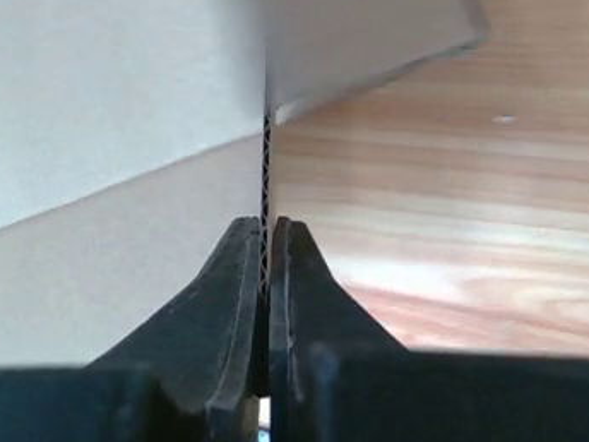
whats closer to the camera the surface at [5, 0] or the surface at [351, 317]
A. the surface at [5, 0] B. the surface at [351, 317]
B
How far away from the viewer does the surface at [452, 163] sit?
A. 8.3 centimeters B. 19.0 centimeters C. 12.5 centimeters
B
What's the camera depth reading for the surface at [196, 242]?
A. 10.8 centimeters B. 23.6 centimeters C. 51.8 centimeters
B
Check whether the distance from the camera to the surface at [545, 341] exceeds 10 centimeters.
A. Yes B. No
A
